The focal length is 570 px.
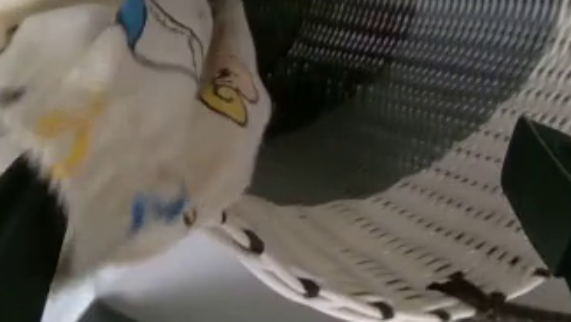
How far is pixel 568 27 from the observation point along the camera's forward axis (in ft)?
1.688

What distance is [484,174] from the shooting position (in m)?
0.418

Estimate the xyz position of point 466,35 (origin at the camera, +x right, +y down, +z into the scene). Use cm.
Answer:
(17.9, -12.5, 57.3)

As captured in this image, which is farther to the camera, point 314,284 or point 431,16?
point 431,16

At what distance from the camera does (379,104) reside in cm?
56.3

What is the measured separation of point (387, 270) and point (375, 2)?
0.405 meters

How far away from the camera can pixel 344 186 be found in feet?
1.423

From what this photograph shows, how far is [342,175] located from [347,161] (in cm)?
2.9

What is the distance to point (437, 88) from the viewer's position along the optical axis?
550 millimetres

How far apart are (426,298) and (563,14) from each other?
359 millimetres

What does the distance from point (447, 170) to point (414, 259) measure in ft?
0.446

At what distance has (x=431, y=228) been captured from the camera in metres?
0.365

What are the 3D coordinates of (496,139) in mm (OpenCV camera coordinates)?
(166, -17, 458)

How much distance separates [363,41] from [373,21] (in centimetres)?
2.4

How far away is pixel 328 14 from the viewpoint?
2.153ft

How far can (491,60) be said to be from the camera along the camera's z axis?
54.6 cm

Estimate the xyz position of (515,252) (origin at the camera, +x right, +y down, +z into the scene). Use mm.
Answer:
(129, 52, 326)

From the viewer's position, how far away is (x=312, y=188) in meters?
0.426

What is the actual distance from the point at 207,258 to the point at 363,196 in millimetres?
416
